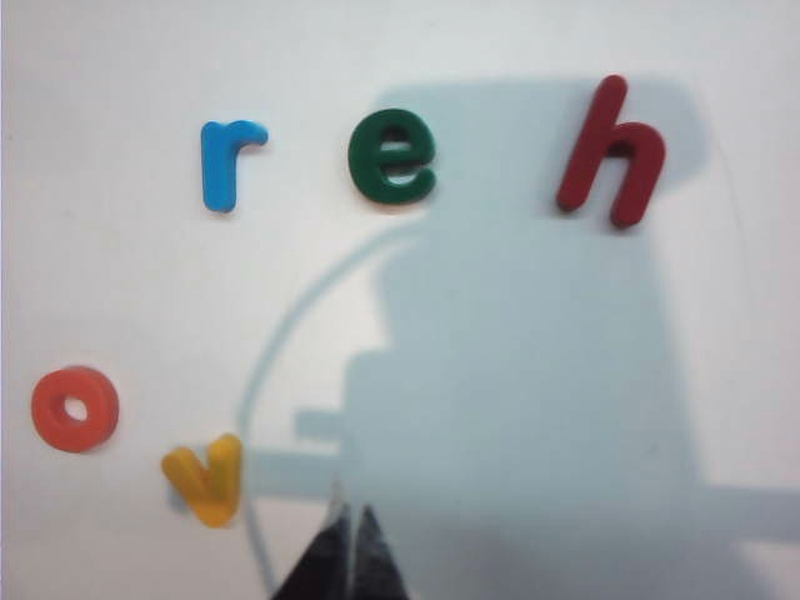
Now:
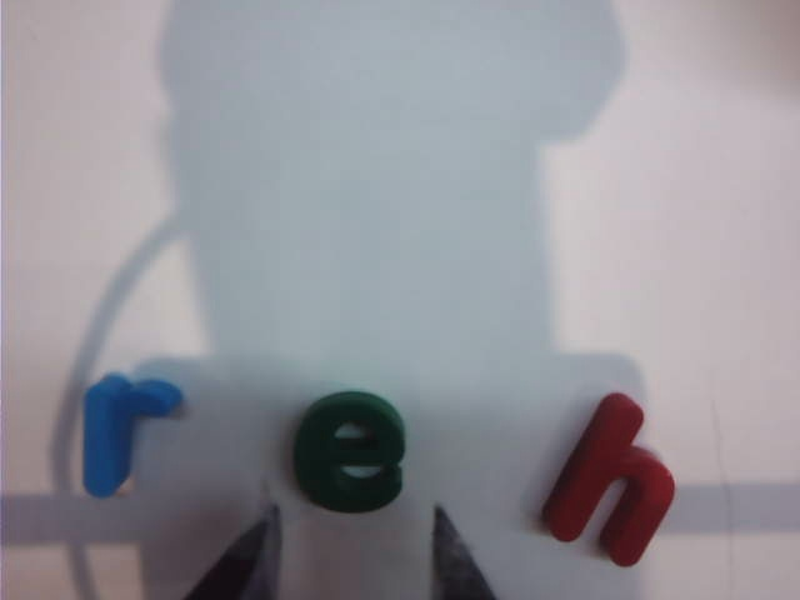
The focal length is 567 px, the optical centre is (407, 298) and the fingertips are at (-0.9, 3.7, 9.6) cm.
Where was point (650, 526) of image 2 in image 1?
[648, 185]
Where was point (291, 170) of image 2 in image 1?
out of view
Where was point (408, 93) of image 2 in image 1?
out of view
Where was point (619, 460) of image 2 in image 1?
[610, 128]
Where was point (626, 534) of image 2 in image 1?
[626, 195]
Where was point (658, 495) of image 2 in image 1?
[649, 154]
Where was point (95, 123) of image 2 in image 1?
out of view
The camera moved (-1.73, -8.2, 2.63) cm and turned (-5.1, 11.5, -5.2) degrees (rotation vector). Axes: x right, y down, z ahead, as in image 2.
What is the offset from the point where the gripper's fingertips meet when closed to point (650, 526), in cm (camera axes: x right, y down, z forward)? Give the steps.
Same point in image 1: (648, 185)
Lens distortion: small
With the camera's turn undone = (648, 185) rotated by (5.1, -11.5, 5.2) degrees = (537, 157)
Disparity in y = 157 − 526 = -369 px
Pixels from centre = 157 − 298 = -141 px
Depth = (focal length × move down − pixels from centre × move ahead) ÷ disparity = (567 × (-8.2) − (-141) × 2.63) ÷ (-369) = (-4649.4 − (-370.83)) ÷ (-369) = -4278.57 ÷ (-369) = 11.6 cm
Right of the camera = (x − centre x) × depth ÷ focal length = (650 − 407) × 11.6 ÷ 567 = 5.0 cm
Down from the camera = (y − centre y) × depth ÷ focal length = (526 − 298) × 11.6 ÷ 567 = 4.7 cm
From the fingertips = (right, down, depth) − fingertips = (5.0, 4.7, 11.6) − (-0.9, 3.7, 9.6) = (5.9, 1.0, 2.0) cm
Is that point where the fingertips would close? no
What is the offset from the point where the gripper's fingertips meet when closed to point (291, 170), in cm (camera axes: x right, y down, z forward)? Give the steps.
Same point in image 1: out of view, so can't triangulate
Depth ≈ 10.9 cm
Right of the camera = (x − centre x) × depth ÷ focal length = (291 − 407) × 10.9 ÷ 567 = -2.2 cm
Down from the camera = (y − centre y) × depth ÷ focal length = (170 − 298) × 10.9 ÷ 567 = -2.5 cm
From the fingertips = (right, down, depth) − fingertips = (-2.2, -2.5, 10.9) − (-0.9, 3.7, 9.6) = (-1.3, -6.2, 1.3) cm
Is that point where the fingertips would close? no
